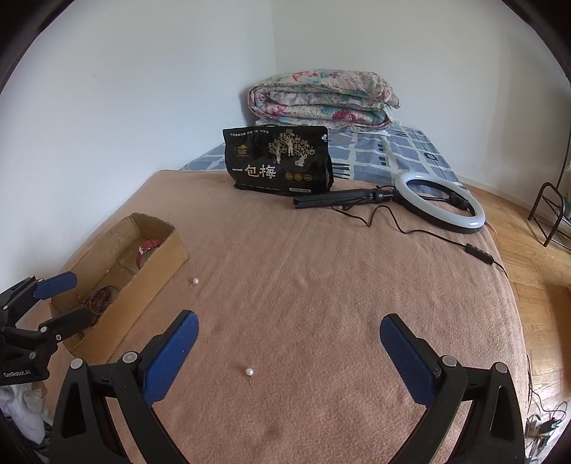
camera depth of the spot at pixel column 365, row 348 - 22.3 cm
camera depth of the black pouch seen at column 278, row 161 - 42.8 cm
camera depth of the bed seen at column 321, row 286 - 29.4 cm
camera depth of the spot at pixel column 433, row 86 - 88.2 cm
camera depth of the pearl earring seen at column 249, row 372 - 20.8 cm
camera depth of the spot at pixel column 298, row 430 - 16.1 cm
